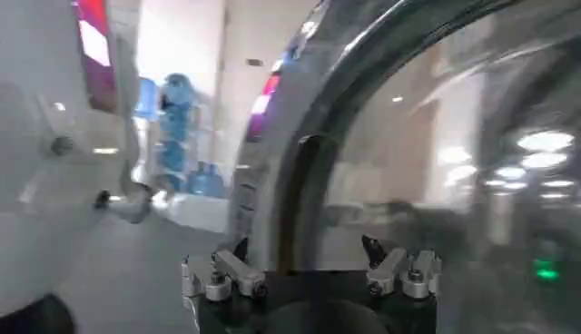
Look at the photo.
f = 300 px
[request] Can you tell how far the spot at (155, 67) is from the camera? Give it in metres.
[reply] 2.38
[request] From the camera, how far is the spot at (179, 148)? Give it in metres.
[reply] 2.23
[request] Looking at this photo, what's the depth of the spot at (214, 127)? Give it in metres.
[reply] 2.44
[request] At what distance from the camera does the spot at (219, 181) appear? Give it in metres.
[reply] 2.25
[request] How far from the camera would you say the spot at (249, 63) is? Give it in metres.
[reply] 2.58
